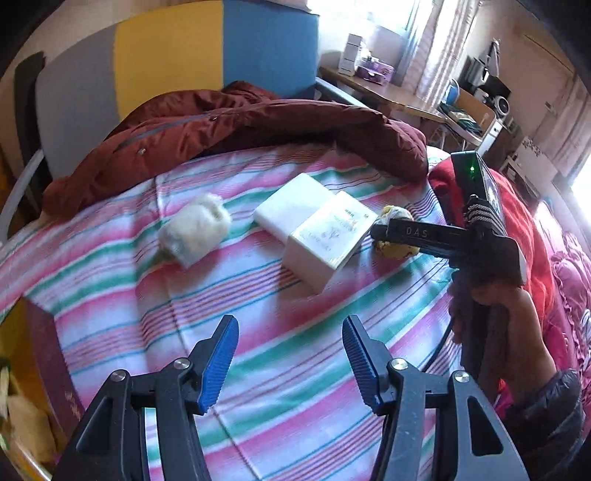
Q1. What's the 3D distance the plain white box @ (291, 207) to the white printed box @ (328, 240)? Tell me briefly.
A1. Somewhere around 0.075 metres.

Q2. How far away does the plain white box @ (291, 207) sit from the point where this was shot? Tell me briefly.
A2. Its depth is about 0.256 metres.

Q3. What distance is the maroon jacket @ (240, 125) from the camera at? Tell me briefly.
A3. 0.304 metres.

Q4. How far off is the rolled white sock @ (195, 229) from whoever took this picture? Tell me briefly.
A4. Estimated at 0.196 metres.

